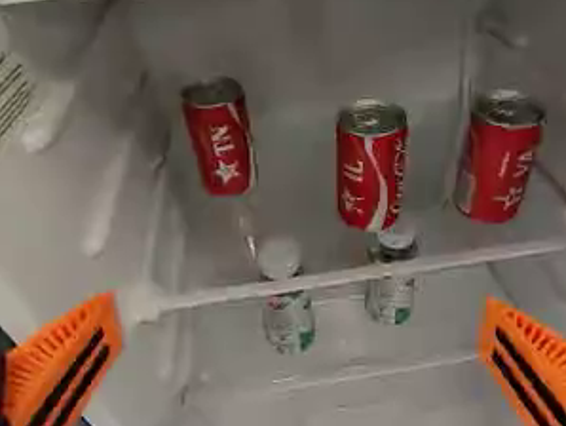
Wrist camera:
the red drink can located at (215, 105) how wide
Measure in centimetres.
Approx. 5.3 cm

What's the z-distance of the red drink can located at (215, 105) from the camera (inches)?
Approx. 15.3 in

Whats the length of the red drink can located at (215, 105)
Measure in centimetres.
Approx. 10.9 cm

